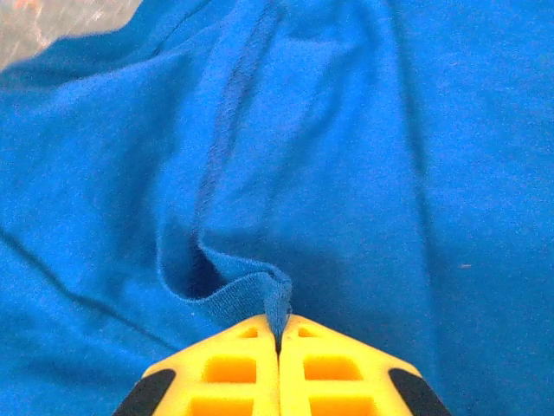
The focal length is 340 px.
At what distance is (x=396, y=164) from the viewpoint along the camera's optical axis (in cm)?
11.0

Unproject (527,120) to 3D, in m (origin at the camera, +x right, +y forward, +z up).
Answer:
(0.085, 0.116, 0.029)

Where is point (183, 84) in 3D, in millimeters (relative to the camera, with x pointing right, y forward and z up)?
(-34, 119, 42)

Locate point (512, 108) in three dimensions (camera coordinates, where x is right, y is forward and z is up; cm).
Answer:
(8.1, 11.7, 3.4)

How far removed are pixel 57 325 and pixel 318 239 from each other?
0.290 ft

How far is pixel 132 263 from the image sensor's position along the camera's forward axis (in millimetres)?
111

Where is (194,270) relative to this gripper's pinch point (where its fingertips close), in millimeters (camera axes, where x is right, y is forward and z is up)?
(-28, 15, 14)

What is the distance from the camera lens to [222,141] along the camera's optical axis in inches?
4.46

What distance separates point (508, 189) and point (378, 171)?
0.044 metres

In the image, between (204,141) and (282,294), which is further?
(204,141)

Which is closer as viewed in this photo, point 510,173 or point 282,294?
point 282,294

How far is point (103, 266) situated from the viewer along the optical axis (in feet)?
0.352

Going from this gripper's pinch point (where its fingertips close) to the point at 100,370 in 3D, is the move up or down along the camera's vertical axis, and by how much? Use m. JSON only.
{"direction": "down", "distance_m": 0.019}

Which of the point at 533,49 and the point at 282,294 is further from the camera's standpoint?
the point at 533,49

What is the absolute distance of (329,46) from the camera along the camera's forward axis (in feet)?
0.390

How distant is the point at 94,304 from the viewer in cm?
10.8

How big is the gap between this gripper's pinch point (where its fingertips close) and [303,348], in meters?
0.023

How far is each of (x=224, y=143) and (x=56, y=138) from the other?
0.169 feet

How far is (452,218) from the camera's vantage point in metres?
0.109

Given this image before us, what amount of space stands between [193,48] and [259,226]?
72 millimetres

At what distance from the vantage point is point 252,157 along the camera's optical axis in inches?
4.43

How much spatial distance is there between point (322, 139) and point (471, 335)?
0.252 feet

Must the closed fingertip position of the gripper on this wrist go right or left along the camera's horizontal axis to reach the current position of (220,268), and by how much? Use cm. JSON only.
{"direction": "left", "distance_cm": 1.9}

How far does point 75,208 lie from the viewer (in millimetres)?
105

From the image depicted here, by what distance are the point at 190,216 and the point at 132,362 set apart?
0.168 ft
